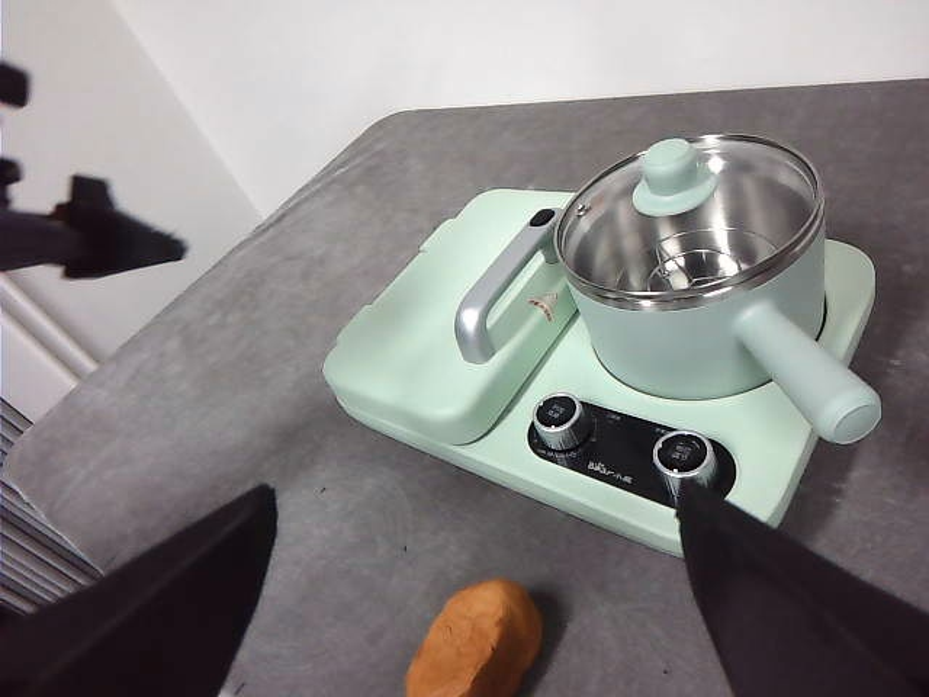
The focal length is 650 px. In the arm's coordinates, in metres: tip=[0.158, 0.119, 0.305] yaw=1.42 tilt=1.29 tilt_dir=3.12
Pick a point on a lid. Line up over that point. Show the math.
Lid: at (688, 224)
Spot straight below the gripper: below the image
Error right in the image ≈ 0.081 m
Error up in the image ≈ 0.270 m
Image right, in the arm's axes = (cos(yaw), sin(yaw)) = (cos(1.42), sin(1.42)) = (0.150, 0.989)
Image up, in the arm's axes = (-sin(yaw), cos(yaw)) = (-0.989, 0.150)
Move = error right · image right + error up · image up = 0.081 · (0.150, 0.989) + 0.270 · (-0.989, 0.150) = (-0.255, 0.121) m
Goal = tip + move = (0.158, 0.119) + (-0.255, 0.121) = (-0.097, 0.240) m
Length of the move = √((-0.255)² + 0.121²) = 0.282 m
Lined up before moving (within 0.02 m)? 0.282 ≥ 0.02, so no
